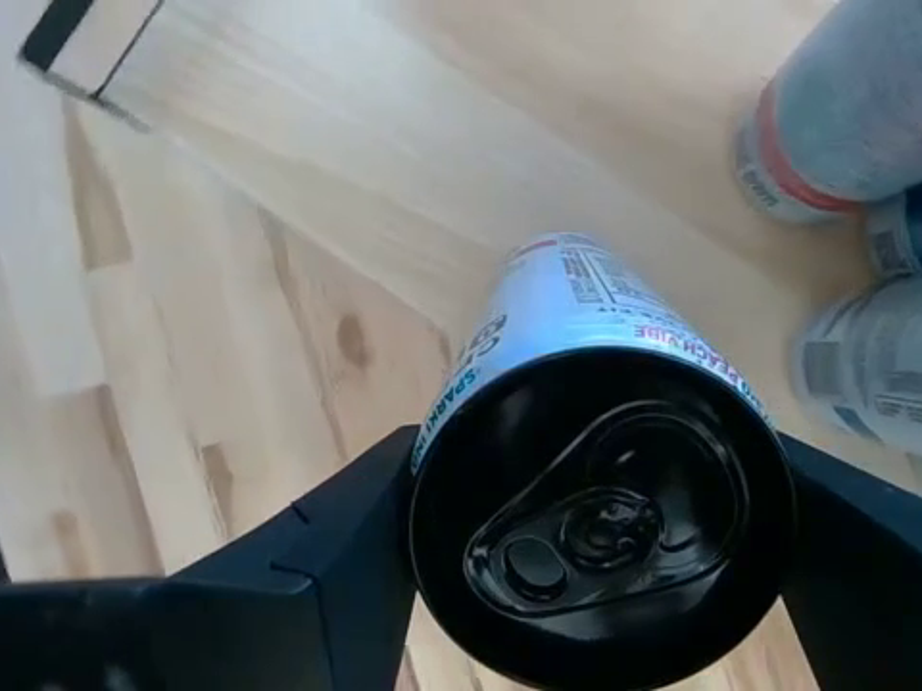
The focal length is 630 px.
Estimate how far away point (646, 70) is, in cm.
24.6
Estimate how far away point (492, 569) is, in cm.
8.7
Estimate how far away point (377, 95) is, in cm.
24.5
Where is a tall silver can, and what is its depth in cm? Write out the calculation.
Position in the image: (592, 411)
Endpoints: (436, 399), (780, 582)
Size in pixels = sqrt((780 - 436)**2 + (582 - 399)**2) = 390 px
Actual size ~ 5.6 cm
Depth = focal length * actual size / size in pixels = 630 * 5.6 / 390 = 9.0 cm
